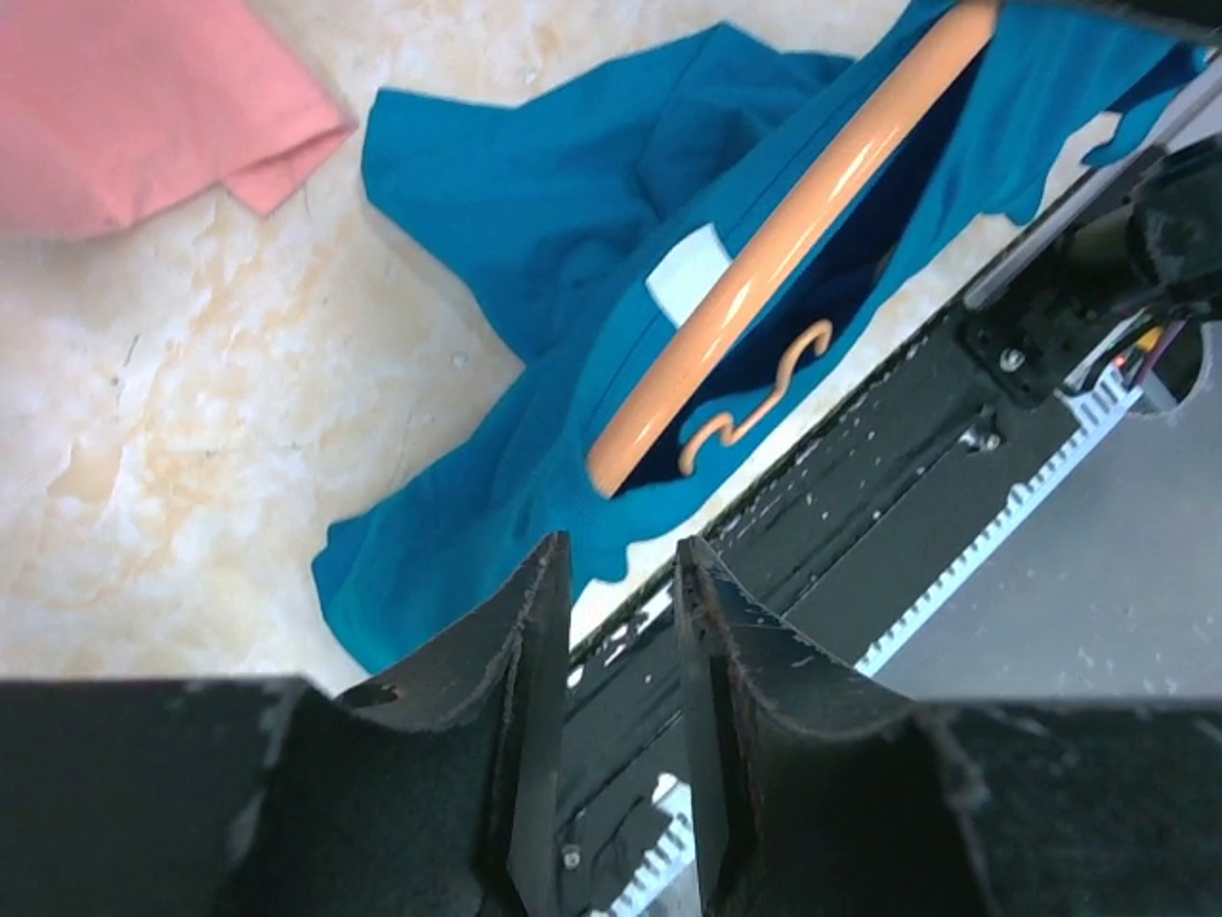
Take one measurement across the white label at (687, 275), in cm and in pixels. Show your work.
Physical size ≈ 2.5 cm
Edge pixels: (659, 304), (721, 242)
Size in pixels = √((721 - 659)² + (304 - 242)²) = 88 px
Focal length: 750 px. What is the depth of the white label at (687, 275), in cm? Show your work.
Depth = focal length · physical size / size in pixels = 750 · 2.5 / 88 = 21.3 cm
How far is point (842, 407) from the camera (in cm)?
45.8
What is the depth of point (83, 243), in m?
0.39
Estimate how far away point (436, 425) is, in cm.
41.8
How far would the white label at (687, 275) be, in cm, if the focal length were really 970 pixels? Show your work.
Depth = focal length · physical size / size in pixels = 970 · 2.5 / 88 = 27.6 cm
